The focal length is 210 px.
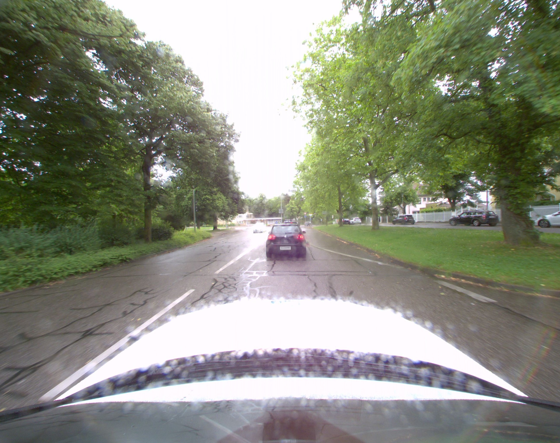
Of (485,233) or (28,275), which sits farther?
(485,233)

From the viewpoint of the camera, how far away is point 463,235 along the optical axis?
11.3 meters

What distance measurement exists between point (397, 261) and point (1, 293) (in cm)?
1167

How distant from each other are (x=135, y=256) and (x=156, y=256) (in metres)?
1.41

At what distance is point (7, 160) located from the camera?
12602 mm

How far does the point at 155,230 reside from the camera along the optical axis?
14.5 metres

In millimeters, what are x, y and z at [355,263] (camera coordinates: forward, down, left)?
(7705, 1556, -2625)

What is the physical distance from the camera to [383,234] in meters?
15.8

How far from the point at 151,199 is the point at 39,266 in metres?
8.09

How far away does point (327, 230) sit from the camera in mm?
28639

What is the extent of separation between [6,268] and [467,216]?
30.5 meters

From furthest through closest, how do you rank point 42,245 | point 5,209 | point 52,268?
point 5,209
point 42,245
point 52,268

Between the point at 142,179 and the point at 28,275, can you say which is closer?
the point at 28,275

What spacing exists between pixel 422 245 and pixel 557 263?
445 cm

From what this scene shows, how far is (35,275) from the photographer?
5936 mm

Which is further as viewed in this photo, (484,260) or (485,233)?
(485,233)

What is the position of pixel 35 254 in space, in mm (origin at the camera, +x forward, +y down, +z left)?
(6627, 1083, 7873)

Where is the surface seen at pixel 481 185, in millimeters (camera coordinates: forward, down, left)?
(8309, -1365, -7844)

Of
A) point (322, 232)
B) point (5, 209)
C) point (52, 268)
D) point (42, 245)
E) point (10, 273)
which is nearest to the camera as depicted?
point (10, 273)

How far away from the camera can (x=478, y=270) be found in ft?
18.0

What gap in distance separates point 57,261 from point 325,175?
16902 millimetres

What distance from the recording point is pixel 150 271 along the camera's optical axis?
23.0ft

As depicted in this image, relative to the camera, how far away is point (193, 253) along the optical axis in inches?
454
